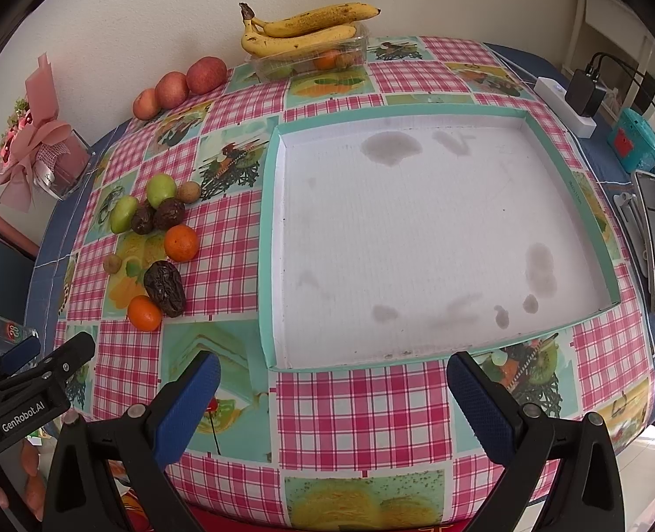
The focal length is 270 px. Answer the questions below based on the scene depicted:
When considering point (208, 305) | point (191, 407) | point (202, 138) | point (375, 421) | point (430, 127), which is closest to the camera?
point (191, 407)

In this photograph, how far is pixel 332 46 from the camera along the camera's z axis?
275 millimetres

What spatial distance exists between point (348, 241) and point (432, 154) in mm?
124

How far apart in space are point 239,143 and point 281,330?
9.08 inches

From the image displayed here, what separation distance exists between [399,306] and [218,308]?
0.474 ft

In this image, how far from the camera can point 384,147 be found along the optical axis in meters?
0.240

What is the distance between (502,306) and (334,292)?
12.7 cm

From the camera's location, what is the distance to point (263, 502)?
0.139m

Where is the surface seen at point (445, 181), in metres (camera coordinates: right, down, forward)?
(0.104, -0.076, 0.214)

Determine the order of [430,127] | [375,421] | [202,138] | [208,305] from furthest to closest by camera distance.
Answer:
1. [202,138]
2. [430,127]
3. [208,305]
4. [375,421]

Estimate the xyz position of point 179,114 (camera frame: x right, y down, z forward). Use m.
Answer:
(-0.254, -0.262, 0.357)

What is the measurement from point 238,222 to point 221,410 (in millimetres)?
166

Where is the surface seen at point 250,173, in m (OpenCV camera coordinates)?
(-0.082, -0.098, 0.265)

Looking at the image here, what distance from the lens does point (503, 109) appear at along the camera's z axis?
20.8 centimetres

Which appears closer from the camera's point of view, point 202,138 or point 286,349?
point 286,349

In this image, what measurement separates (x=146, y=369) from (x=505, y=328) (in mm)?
310

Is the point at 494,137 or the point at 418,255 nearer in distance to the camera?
the point at 418,255

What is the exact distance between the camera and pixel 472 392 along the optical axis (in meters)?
0.078

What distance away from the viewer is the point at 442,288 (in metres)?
0.181

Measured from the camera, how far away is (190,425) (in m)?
0.072

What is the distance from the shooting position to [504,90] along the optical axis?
253mm

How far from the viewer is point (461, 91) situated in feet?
0.840
